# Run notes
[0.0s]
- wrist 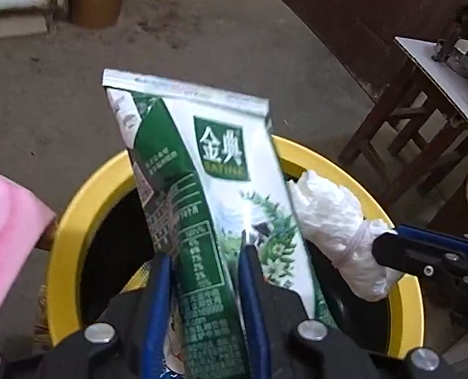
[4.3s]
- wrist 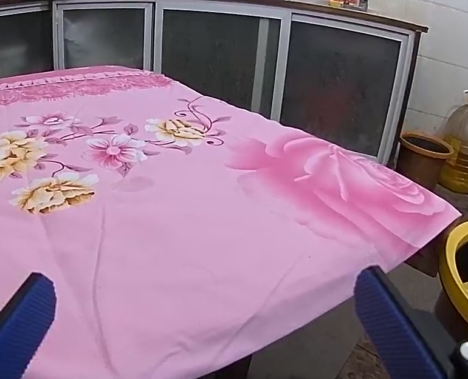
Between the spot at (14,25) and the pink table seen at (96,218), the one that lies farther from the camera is the spot at (14,25).
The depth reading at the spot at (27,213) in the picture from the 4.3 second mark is 0.310 m.
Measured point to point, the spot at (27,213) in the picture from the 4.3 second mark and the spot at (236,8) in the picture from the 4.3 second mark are 1.337 m apart.
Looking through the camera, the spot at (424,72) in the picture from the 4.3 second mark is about 1.732 m away.
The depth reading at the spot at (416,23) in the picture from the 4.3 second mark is 1.634 m.
